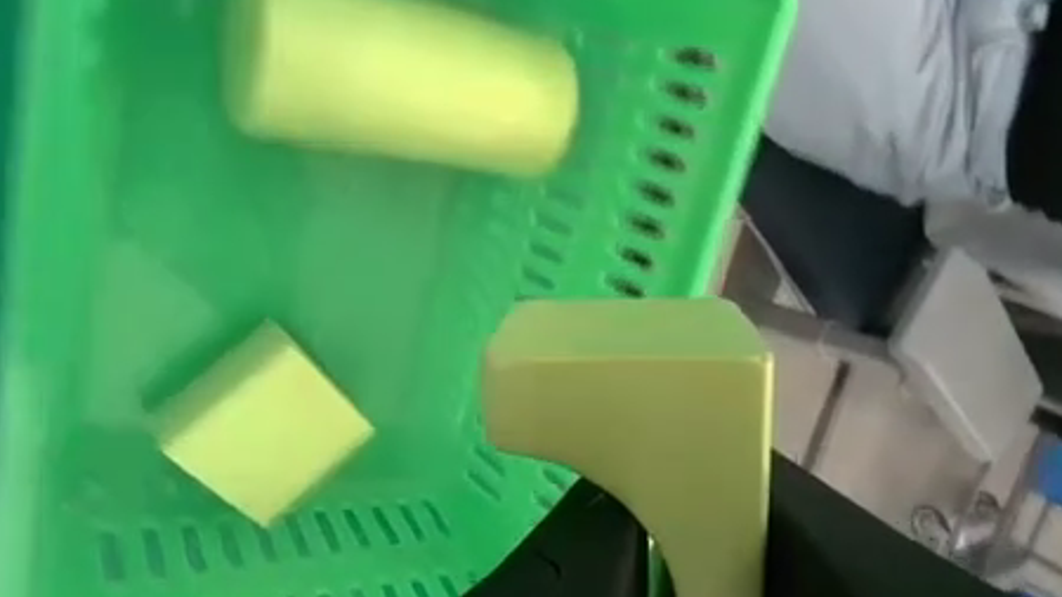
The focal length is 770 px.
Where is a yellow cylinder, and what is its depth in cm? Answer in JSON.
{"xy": [402, 90], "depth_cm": 13.2}
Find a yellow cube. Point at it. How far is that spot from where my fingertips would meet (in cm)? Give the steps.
Where the fingertips would meet: at (686, 483), depth ≈ 11.0 cm
Yellow cube: at (260, 418), depth ≈ 15.3 cm
Ahead = object depth - fingertip depth = 15.3 - 11.0 = 4.3 cm
Right of the fingertips ≈ -8.1 cm
Down from the fingertips ≈ -0.5 cm
Total distance = √(ahead² + right² + down²) = √(4.3² + (-8.1)² + (-0.5)²) = 9.2 cm
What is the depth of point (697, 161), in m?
0.150
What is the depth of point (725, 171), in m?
0.149
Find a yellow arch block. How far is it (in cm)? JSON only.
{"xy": [645, 399], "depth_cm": 8.1}
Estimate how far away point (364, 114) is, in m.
0.132
